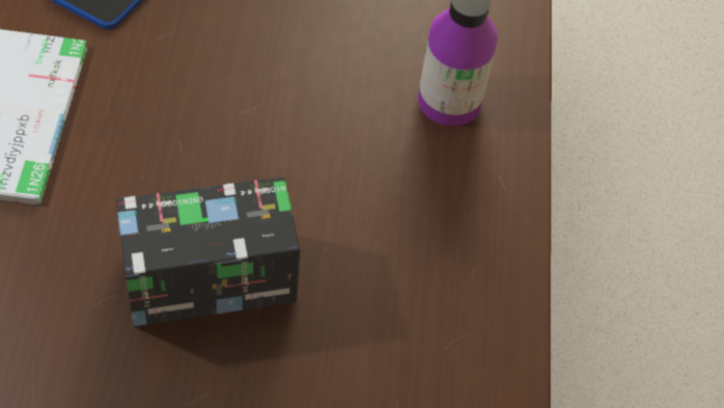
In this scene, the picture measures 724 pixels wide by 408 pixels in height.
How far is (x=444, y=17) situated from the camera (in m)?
0.980

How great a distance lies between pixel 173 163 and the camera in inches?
39.58

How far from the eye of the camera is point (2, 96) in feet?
3.339

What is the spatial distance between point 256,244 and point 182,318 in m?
0.093

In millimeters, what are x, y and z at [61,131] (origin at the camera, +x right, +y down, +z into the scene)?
(-241, -58, 1013)

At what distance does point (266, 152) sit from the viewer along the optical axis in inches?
40.10

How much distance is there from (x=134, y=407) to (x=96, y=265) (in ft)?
0.397

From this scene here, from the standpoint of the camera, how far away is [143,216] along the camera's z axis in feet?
2.910

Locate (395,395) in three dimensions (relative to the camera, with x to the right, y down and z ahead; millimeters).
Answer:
(24, 137, 908)

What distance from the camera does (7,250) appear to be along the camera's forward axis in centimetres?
95.0

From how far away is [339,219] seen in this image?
3.241 feet

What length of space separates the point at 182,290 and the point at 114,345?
0.226ft

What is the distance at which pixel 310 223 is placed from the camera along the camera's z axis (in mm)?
984

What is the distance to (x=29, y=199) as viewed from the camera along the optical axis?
0.969 m

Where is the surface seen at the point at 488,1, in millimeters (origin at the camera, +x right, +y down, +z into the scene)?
(96, -155, 964)
